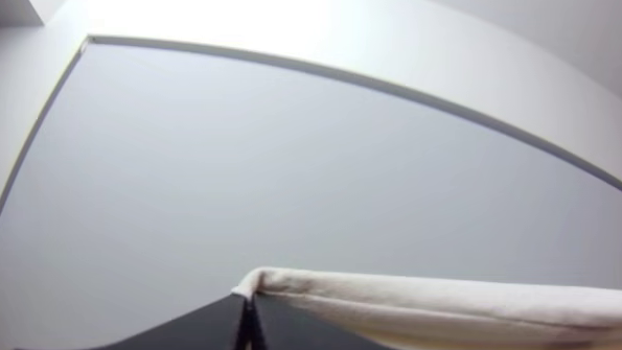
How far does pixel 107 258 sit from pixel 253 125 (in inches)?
15.66

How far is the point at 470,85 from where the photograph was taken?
0.84 m

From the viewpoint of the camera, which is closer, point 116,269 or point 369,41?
point 116,269

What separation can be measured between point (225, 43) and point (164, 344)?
0.87 m

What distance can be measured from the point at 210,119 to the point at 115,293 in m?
0.40

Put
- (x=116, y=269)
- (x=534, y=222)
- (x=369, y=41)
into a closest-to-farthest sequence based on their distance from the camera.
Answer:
(x=116, y=269) < (x=534, y=222) < (x=369, y=41)

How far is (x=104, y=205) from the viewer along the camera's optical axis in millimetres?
635

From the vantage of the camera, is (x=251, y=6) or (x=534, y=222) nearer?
(x=534, y=222)

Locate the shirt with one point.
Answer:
(524, 305)

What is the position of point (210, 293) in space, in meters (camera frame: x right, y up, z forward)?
(-0.173, -0.208, 0.591)

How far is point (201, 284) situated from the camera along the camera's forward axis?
59.6 cm

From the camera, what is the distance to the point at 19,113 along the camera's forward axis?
705mm

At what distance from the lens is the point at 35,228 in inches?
23.50

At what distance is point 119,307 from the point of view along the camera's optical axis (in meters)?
0.56

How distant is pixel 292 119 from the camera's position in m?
0.75

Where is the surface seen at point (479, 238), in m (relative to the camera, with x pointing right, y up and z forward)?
(0.351, -0.121, 0.678)

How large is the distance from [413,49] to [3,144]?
107.6cm

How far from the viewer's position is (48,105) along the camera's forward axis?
72.1 centimetres
